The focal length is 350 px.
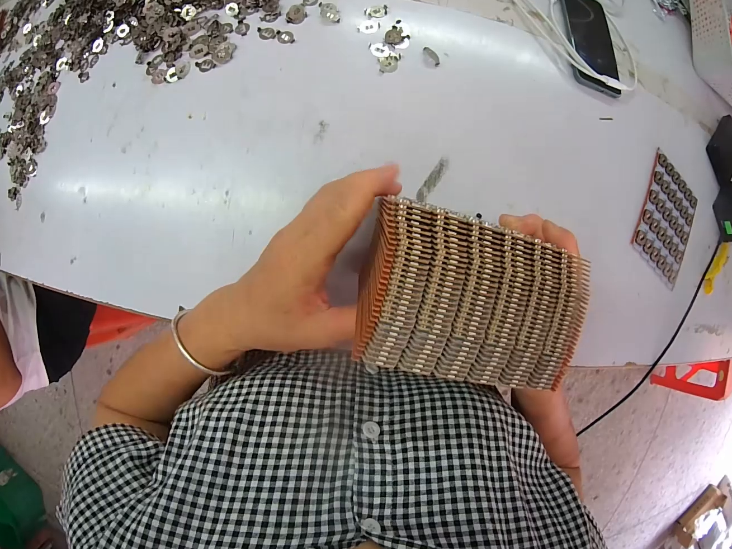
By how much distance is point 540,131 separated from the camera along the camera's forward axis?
297 mm

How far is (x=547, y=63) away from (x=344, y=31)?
0.23 metres

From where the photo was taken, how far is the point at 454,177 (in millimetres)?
302

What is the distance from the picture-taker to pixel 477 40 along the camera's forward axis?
0.29m

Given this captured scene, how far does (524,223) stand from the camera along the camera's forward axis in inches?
8.67

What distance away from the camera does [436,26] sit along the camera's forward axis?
288 millimetres

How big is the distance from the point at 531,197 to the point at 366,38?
228mm

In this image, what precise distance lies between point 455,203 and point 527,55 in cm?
20.0

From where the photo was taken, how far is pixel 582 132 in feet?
0.98

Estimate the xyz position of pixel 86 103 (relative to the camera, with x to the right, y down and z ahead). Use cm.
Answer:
(-34.3, -20.7, 27.8)

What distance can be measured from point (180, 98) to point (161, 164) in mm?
73

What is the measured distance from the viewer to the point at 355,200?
0.621ft

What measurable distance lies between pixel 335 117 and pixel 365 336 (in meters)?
0.22

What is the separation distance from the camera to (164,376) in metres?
0.24

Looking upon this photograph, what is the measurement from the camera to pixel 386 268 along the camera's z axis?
157 millimetres

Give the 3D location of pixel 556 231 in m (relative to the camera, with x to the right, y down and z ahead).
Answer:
(0.116, -0.025, 0.186)

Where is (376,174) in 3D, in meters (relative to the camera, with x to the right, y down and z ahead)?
(0.006, -0.057, 0.190)

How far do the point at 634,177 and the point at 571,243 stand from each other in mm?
252
